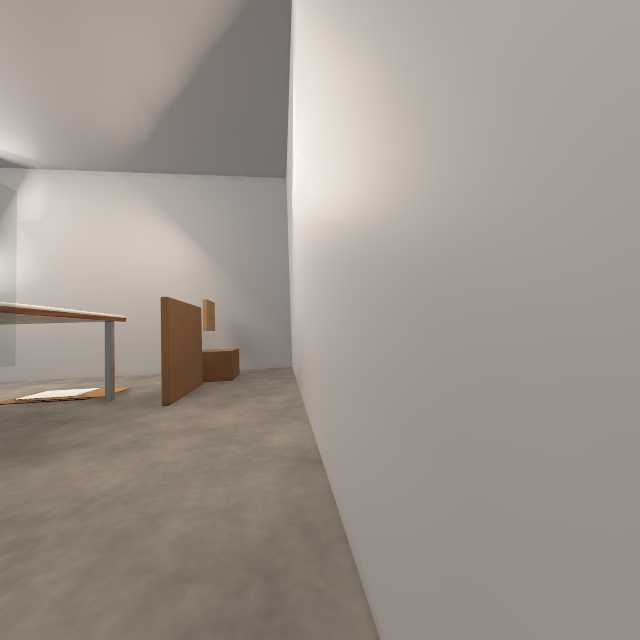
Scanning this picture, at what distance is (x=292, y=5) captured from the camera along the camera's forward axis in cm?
209.4

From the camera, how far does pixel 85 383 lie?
354.3cm

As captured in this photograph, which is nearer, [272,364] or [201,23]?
[201,23]

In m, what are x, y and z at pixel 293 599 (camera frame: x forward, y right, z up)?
(0.570, -0.053, -0.554)

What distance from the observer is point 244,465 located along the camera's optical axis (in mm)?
1163

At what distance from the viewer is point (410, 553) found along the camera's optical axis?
357mm

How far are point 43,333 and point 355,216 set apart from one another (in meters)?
5.252

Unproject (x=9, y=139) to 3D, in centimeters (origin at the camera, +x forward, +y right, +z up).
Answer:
(349.5, -377.2, 219.3)

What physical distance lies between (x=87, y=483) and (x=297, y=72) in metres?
2.420

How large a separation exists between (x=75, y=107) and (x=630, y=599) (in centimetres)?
465.5

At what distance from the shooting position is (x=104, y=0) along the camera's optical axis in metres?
2.099

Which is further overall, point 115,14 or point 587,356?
point 115,14

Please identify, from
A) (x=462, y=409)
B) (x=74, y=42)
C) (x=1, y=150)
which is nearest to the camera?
(x=462, y=409)

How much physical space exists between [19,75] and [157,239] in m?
1.971

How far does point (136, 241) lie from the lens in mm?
4240

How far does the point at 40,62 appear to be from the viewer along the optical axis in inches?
100.28

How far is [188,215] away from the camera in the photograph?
4.356 metres

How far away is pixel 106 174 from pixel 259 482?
5118 millimetres

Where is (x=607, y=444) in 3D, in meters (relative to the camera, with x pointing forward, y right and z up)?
(0.136, 0.136, -0.059)

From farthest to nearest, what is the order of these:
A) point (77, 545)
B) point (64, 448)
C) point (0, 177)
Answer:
point (0, 177) → point (64, 448) → point (77, 545)

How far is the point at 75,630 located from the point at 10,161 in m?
5.759

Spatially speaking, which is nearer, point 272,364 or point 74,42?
point 74,42

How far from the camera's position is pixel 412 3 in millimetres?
310
